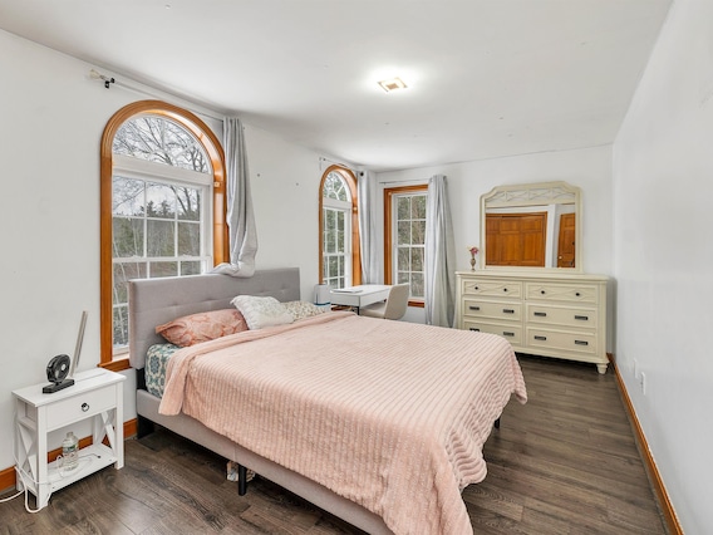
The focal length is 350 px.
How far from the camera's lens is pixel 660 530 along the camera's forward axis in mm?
1558

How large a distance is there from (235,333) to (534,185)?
386cm

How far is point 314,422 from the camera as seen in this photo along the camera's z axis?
1.58 metres

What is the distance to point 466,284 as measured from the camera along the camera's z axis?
4478mm

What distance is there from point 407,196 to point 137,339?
4.06 m

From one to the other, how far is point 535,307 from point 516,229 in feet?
3.49

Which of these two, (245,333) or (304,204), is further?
(304,204)

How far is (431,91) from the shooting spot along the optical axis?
8.87ft

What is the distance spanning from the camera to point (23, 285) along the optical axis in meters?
2.16

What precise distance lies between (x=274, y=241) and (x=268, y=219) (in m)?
0.25

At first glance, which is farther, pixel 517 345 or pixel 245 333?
pixel 517 345

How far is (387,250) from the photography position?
5.58 metres

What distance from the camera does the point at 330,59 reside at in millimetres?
2287

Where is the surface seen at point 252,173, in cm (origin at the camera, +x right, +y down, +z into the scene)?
(-102, -93, 357)

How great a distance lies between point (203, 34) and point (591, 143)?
406 cm

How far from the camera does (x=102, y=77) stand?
2.43 metres

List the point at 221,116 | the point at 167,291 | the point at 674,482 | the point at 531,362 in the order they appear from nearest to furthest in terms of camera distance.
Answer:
the point at 674,482 < the point at 167,291 < the point at 221,116 < the point at 531,362

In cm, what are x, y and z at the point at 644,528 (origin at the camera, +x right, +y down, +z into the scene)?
(135, 122, 157)

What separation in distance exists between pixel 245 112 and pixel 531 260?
3.67 meters

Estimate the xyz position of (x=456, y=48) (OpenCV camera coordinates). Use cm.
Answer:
(61, -134, 212)

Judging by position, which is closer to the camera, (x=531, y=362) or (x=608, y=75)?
(x=608, y=75)

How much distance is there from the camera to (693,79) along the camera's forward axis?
135 centimetres

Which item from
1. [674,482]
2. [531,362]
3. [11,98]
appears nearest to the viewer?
[674,482]
